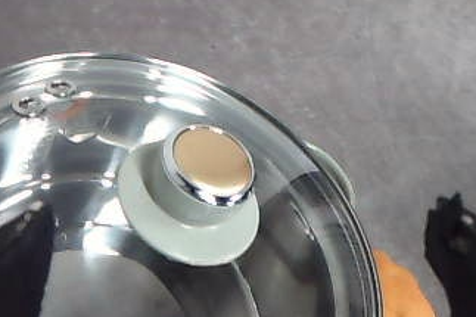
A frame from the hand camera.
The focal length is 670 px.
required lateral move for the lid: left
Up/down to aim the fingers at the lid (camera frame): down
